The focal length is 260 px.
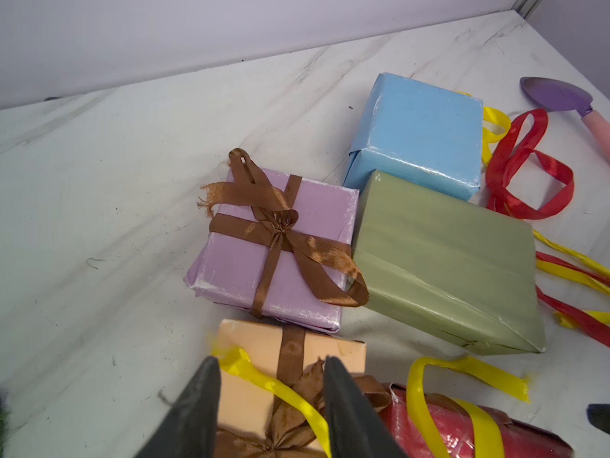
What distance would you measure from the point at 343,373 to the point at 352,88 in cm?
45.1

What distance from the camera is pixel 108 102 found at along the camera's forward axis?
1.228 ft

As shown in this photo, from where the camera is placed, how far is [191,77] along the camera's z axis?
414 millimetres

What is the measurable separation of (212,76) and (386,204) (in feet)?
1.160

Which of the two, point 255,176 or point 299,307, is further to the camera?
point 255,176

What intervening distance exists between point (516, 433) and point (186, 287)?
12.37 inches

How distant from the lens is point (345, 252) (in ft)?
0.799

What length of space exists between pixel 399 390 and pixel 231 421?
135 millimetres

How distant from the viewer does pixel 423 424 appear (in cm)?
19.7

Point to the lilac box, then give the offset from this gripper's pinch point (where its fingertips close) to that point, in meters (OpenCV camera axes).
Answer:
(241, 261), offset (-0.048, -0.022, 0.133)

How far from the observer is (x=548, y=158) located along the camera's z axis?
41.7cm

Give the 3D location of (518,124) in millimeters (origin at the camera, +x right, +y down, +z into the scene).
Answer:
(321, -150, 430)

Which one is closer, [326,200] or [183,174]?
[326,200]

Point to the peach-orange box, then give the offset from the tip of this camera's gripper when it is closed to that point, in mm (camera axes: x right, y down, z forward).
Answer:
(252, 396), offset (-31, 74, 105)

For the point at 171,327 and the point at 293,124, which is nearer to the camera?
the point at 171,327

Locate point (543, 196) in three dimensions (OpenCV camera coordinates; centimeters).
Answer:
(33.3, -4.3, 40.4)

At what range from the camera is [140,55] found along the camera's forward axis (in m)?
0.399

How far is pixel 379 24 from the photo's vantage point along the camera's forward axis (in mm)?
531

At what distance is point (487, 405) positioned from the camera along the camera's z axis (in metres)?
0.286

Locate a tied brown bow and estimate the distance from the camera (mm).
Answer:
[276,226], 240 mm
